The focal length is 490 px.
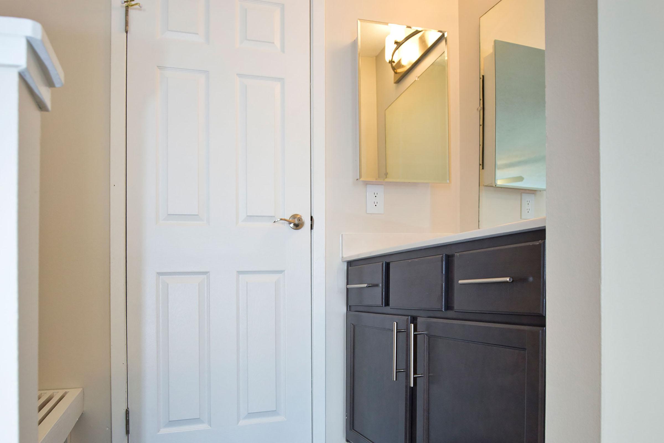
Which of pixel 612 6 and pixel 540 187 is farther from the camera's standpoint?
pixel 540 187

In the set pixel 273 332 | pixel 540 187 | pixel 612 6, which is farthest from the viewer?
pixel 273 332

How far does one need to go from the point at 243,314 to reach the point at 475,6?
1607mm

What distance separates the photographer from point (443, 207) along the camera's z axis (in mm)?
2154

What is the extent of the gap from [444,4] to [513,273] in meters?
1.64

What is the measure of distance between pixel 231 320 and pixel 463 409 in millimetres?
1003

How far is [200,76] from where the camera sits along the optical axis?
1895 mm

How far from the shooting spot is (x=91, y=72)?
1.79 meters

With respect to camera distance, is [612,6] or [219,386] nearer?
[612,6]

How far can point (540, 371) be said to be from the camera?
91 cm

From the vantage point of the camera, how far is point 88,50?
1.79 m

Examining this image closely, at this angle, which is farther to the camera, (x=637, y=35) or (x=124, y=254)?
(x=124, y=254)

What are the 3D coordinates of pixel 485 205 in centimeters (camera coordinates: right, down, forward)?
(63, -7, 200)

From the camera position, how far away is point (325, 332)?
1.97 m

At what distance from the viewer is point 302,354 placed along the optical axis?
1.95 m

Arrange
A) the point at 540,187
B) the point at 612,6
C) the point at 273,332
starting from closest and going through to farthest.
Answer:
1. the point at 612,6
2. the point at 540,187
3. the point at 273,332

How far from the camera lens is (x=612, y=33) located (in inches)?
25.7

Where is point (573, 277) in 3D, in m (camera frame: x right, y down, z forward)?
(0.33, 0.08, 0.67)

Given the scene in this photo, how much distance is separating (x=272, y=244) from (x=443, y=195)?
0.78m

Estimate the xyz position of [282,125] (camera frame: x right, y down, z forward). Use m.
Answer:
(-0.20, -0.39, 1.98)

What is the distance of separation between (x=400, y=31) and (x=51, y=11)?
1.34 metres

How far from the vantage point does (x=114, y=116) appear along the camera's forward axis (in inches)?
70.7

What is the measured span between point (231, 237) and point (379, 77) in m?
0.89
